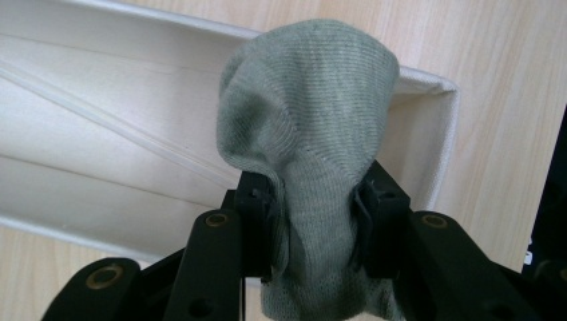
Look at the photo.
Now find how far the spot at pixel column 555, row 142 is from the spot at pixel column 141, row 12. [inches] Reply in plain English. 10.9 inches
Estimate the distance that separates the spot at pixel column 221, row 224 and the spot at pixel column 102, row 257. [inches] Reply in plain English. ~8.6 inches
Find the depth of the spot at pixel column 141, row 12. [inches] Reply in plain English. Roughly 4.7 inches.
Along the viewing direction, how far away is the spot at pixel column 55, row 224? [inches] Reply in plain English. The camera is 5.4 inches from the spot at pixel column 55, row 224.
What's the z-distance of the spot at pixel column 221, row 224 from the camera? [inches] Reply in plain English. Depth: 2.9 inches.
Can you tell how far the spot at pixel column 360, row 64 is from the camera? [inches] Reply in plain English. Somewhere near 3.2 inches.
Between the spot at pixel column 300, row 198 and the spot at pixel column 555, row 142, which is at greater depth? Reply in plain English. It's the spot at pixel column 555, row 142.
